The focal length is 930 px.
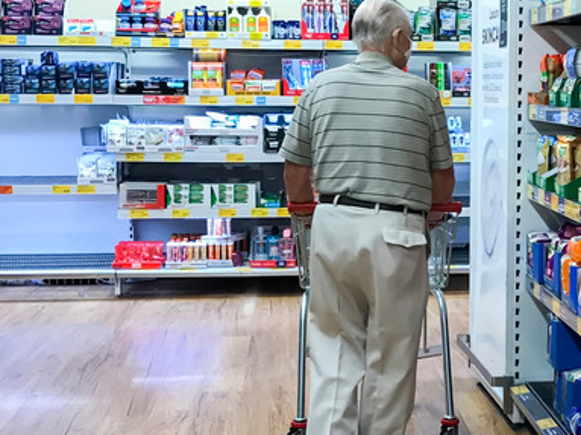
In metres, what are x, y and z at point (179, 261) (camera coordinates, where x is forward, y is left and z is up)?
(6.53, 0.78, -0.31)

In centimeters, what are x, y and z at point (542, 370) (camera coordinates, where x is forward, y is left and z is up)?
(400, -106, -65)

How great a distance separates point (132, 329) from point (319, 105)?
285cm

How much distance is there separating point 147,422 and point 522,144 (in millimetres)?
1980

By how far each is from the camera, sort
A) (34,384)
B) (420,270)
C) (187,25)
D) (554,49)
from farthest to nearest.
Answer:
(187,25) > (34,384) > (554,49) > (420,270)

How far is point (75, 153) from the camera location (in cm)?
704

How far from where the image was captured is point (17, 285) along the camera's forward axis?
681 cm

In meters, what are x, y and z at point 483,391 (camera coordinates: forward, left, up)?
(4.47, -0.91, -0.82)

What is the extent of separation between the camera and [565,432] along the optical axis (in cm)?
345

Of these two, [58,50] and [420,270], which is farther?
[58,50]

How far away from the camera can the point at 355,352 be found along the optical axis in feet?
10.7

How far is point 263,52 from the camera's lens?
696cm

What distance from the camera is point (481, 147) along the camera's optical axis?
436 cm

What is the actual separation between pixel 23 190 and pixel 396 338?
398 cm

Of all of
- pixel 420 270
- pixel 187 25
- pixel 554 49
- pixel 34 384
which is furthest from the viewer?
pixel 187 25

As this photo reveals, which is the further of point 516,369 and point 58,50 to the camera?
point 58,50

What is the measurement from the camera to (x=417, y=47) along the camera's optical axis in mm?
6385

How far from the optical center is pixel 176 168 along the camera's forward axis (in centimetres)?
707

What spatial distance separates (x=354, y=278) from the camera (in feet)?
10.3

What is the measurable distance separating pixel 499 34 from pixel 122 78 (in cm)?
339

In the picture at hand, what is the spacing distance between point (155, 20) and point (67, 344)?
2.38m

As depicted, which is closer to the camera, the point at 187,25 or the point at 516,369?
the point at 516,369

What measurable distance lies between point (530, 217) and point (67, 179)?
3.87 meters
